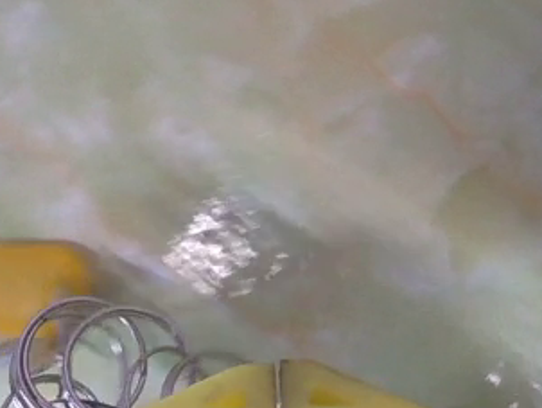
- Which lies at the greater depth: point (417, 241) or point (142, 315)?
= point (142, 315)
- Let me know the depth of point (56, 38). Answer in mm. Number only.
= 158
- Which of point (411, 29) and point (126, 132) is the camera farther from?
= point (126, 132)
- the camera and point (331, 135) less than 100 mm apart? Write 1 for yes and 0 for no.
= 0
